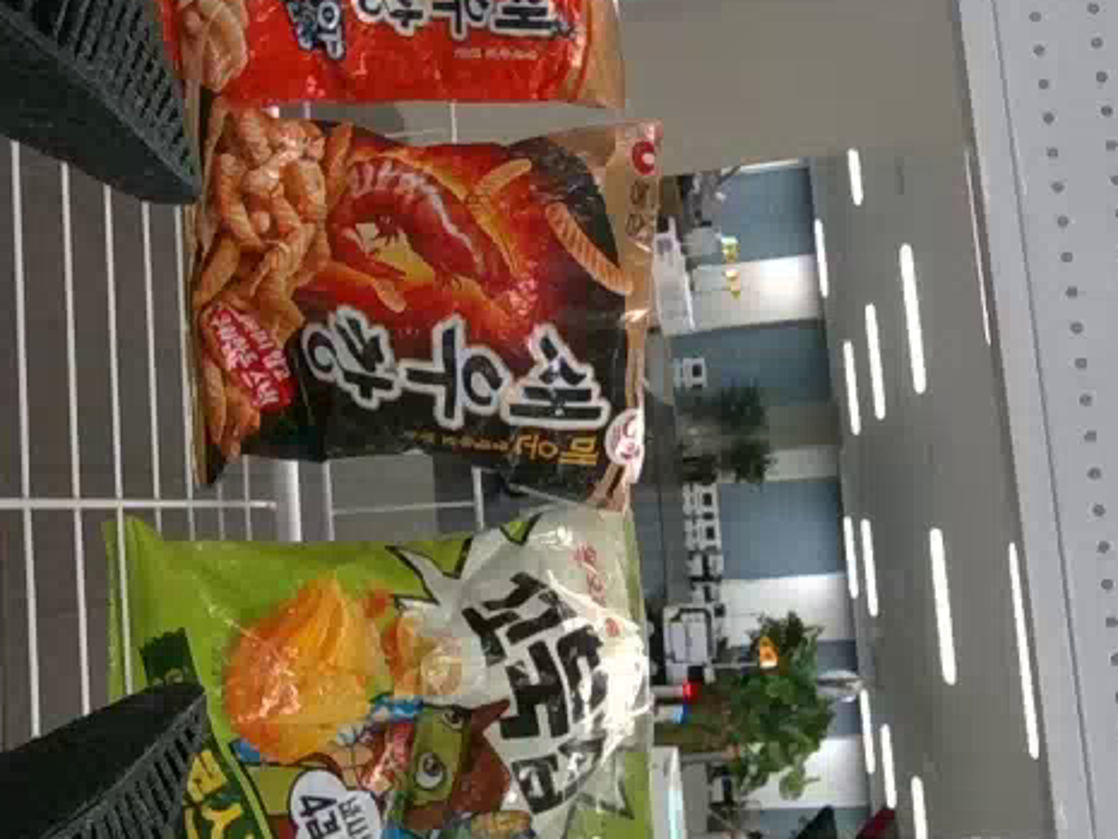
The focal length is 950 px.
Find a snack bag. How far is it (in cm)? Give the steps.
Position in the image: (441, 299)
Opposite edges: (194, 289), (647, 316)
Size in the image = √((647 - 194)² + (316 - 289)²) = 454 px
Real size ≈ 19.1 cm
Depth = focal length × real size / size in the image = 950 × 19.1 / 454 = 40.0 cm
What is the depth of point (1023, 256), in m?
0.420
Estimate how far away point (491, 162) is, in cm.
39.5
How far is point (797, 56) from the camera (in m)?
1.707
